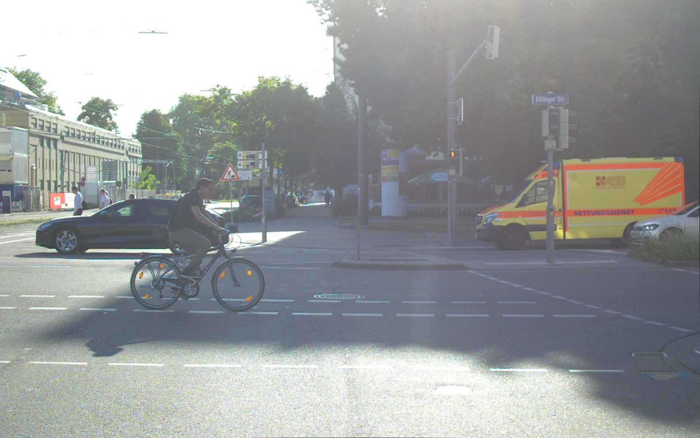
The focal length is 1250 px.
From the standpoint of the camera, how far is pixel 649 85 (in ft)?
140

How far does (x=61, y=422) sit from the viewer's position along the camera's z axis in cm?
857

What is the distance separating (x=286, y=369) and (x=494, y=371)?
6.26ft

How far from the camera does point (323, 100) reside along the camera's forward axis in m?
79.6

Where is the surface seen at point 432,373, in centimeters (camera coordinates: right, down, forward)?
(77, 143, 1133)

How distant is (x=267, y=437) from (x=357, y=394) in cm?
187

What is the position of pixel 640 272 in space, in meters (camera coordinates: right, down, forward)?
(5.44, 1.08, 23.23)

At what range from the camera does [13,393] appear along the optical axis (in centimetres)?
972

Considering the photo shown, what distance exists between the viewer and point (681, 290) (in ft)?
66.0

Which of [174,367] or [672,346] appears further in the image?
[672,346]

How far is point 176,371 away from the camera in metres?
11.1

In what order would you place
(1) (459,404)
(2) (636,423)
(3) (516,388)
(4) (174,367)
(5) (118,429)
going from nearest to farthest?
(5) (118,429) → (2) (636,423) → (1) (459,404) → (3) (516,388) → (4) (174,367)

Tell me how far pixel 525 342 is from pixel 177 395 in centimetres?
525

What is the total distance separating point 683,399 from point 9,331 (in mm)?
7603

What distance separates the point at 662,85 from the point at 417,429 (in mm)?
35831

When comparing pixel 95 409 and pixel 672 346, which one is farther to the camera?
pixel 672 346

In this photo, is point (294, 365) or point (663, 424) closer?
point (663, 424)

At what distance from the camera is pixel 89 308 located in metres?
16.7

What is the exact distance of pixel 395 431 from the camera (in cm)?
847

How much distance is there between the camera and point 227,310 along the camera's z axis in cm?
1656

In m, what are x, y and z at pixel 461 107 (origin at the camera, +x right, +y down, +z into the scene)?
(3.68, -3.45, 40.54)

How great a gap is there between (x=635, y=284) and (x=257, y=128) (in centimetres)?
5946

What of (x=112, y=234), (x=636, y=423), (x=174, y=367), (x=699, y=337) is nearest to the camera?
(x=636, y=423)
